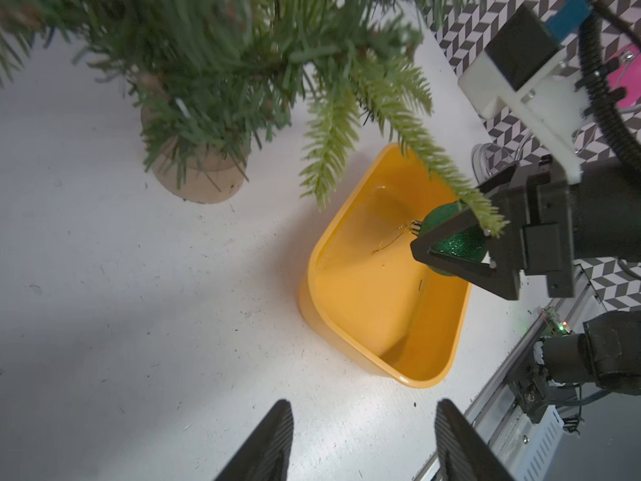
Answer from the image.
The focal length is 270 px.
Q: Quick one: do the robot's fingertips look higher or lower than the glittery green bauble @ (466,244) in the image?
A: lower
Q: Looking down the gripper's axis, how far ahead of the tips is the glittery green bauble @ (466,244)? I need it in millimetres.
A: around 117 millimetres
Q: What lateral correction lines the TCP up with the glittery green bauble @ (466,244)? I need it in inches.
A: right: 3.6 inches
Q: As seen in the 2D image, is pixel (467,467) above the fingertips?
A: no
